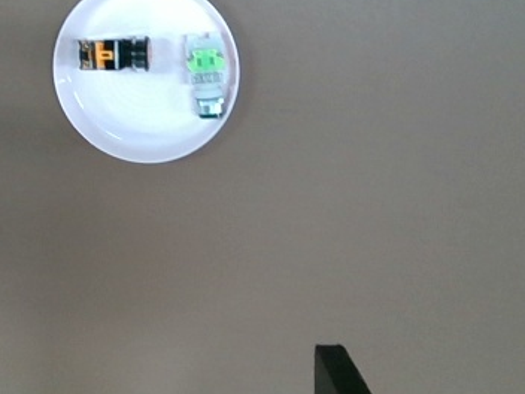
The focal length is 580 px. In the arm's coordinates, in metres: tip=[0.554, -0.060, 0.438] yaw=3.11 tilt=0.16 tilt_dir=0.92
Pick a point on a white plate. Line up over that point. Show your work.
White plate: at (137, 115)
Where the gripper would land: (206, 104)
Gap right in the image ≈ -0.071 m
Gap up in the image ≈ -0.015 m
Image right, in the arm's axes = (cos(yaw), sin(yaw)) = (cos(3.11), sin(3.11)) = (-1.000, 0.032)
Image up, in the arm's axes = (-sin(yaw), cos(yaw)) = (-0.032, -1.000)
Move = gap right × image right + gap up × image up = -0.071 × (-1.000, 0.032) + (-0.015) × (-0.032, -1.000) = (0.071, 0.013) m
Target = tip + move = (0.554, -0.060) + (0.071, 0.013) = (0.625, -0.047) m
Length of the move = √(0.071² + 0.013²) = 0.072 m
Lined up already (within 0.02 m)? 0.072 ≥ 0.02, so no
